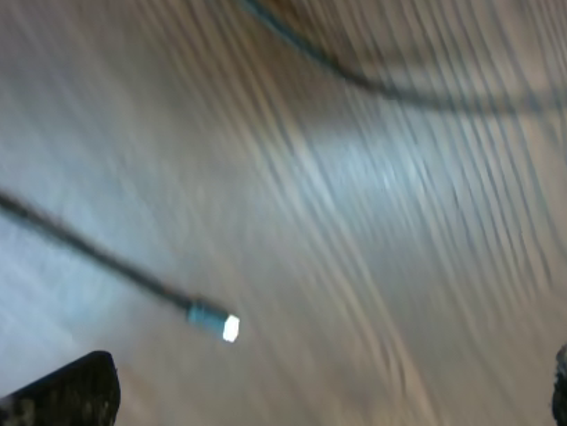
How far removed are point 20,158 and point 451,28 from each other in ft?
0.706

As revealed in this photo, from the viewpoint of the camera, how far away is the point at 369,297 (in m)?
0.260

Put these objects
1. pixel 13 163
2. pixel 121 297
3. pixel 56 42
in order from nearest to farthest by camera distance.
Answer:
pixel 56 42 < pixel 13 163 < pixel 121 297

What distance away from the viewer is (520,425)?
0.301 m

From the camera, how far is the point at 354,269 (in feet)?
0.831

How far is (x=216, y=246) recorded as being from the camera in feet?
0.815

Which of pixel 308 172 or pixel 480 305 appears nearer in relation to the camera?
pixel 308 172

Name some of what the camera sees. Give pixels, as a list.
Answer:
- silvery-tipped cord (228,329)

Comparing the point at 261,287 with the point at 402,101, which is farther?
the point at 261,287

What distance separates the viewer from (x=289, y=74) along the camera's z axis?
215mm

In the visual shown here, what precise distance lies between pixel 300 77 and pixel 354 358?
0.171 meters

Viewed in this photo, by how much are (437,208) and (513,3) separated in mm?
107

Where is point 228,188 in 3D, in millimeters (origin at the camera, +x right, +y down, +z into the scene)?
(-28, -13, 236)

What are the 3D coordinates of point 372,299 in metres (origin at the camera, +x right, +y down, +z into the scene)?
(0.052, 0.051, 0.261)

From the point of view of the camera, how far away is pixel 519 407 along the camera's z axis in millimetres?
294

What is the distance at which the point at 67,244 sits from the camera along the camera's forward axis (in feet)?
0.815

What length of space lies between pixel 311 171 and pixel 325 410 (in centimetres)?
16.3

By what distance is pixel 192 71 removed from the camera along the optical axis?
0.215 metres
